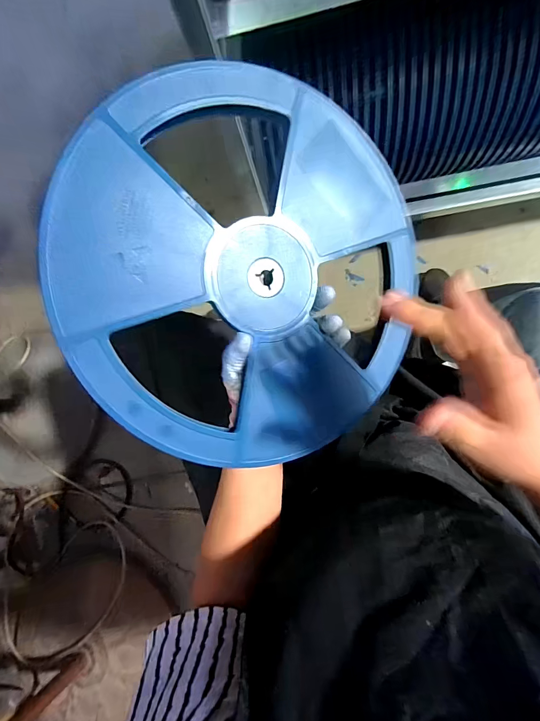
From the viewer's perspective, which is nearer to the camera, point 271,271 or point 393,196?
point 271,271

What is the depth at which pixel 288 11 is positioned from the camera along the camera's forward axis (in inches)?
16.18

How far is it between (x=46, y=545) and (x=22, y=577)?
10.3 centimetres

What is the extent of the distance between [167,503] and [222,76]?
971 mm

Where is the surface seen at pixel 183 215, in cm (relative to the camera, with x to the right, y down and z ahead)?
(-6.6, -11.1, 26.9)

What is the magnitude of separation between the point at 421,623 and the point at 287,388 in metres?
0.19

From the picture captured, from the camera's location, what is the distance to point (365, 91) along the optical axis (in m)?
0.53

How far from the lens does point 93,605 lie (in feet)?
3.00

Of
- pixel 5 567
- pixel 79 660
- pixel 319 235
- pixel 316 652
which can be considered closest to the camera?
pixel 316 652

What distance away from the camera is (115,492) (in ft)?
3.12

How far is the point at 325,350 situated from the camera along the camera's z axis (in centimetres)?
33.1

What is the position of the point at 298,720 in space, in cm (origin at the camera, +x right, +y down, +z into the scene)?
(1.5, 18.7, 18.2)

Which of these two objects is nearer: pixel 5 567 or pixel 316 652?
pixel 316 652

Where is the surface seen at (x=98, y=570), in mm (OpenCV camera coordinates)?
(-455, 556, 929)

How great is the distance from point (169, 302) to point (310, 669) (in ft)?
0.84

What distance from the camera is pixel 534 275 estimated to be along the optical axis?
33.74 inches

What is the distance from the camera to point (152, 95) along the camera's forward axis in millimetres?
256

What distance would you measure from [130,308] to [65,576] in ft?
3.35

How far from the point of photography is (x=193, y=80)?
26.7 centimetres

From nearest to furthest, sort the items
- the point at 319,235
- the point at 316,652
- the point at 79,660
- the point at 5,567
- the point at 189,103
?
the point at 316,652 → the point at 189,103 → the point at 319,235 → the point at 79,660 → the point at 5,567

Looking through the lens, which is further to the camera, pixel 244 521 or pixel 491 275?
pixel 491 275

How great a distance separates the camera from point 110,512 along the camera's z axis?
94.0 centimetres

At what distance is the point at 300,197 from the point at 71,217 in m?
0.18
